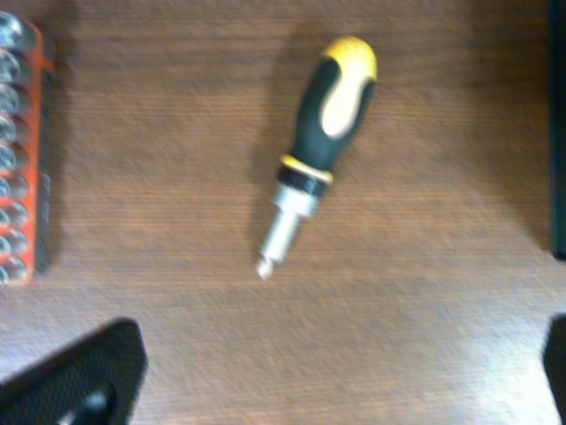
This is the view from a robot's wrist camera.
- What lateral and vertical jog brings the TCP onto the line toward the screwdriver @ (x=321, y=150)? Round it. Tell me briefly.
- It needs 0.01 meters left and 0.00 meters up.
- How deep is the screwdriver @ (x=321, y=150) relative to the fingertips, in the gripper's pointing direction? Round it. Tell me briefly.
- About 0.11 meters, forward only.
